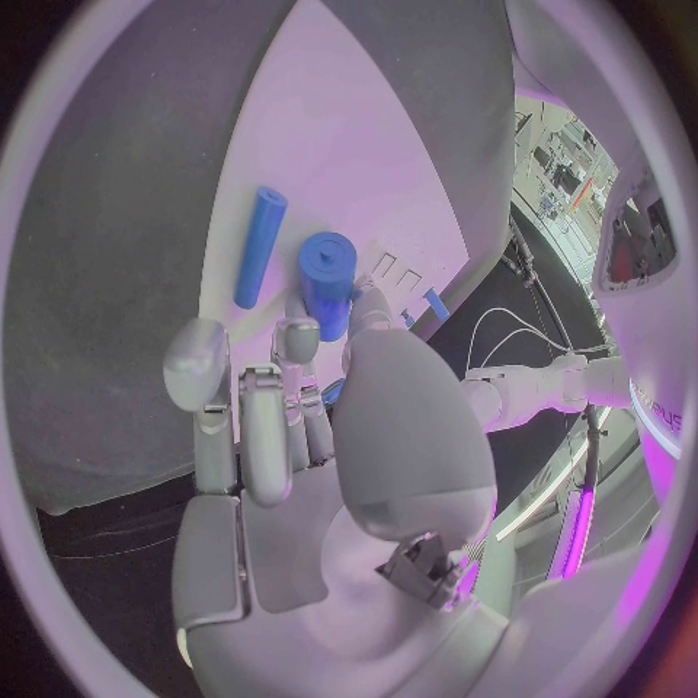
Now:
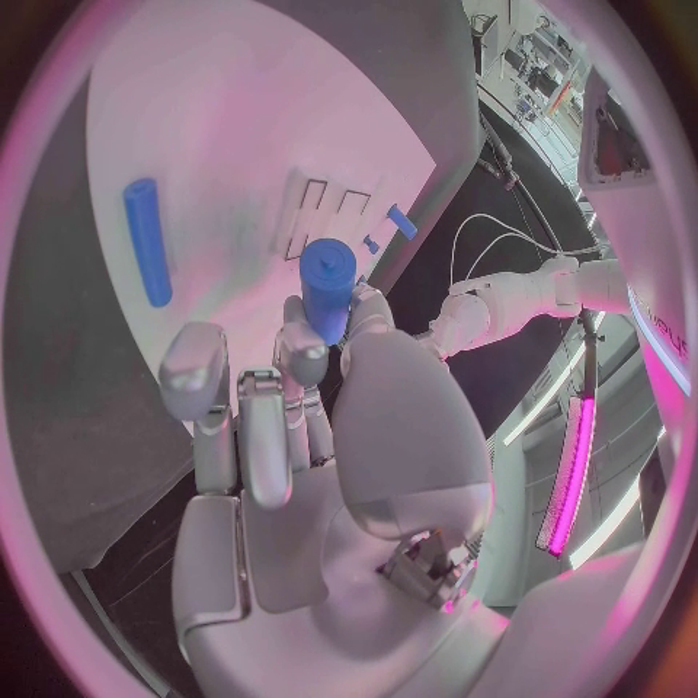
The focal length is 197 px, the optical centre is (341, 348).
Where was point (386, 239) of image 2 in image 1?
[418, 313]
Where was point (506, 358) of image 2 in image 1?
[509, 450]
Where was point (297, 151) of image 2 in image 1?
[381, 226]
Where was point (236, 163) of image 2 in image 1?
[340, 218]
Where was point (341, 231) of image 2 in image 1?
[392, 301]
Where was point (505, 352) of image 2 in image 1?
[509, 444]
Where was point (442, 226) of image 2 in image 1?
[463, 313]
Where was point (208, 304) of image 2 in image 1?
[273, 325]
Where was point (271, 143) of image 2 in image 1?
[367, 213]
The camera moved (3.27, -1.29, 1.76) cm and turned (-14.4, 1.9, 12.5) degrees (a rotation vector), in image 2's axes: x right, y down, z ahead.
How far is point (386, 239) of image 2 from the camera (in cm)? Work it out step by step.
In image 1: (418, 313)
Lens distortion: too large to triangulate
Estimated depth ≈ 31.4 cm
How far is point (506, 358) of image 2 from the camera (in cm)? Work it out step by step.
In image 1: (509, 450)
Lens distortion: too large to triangulate
Estimated depth ≈ 82.5 cm
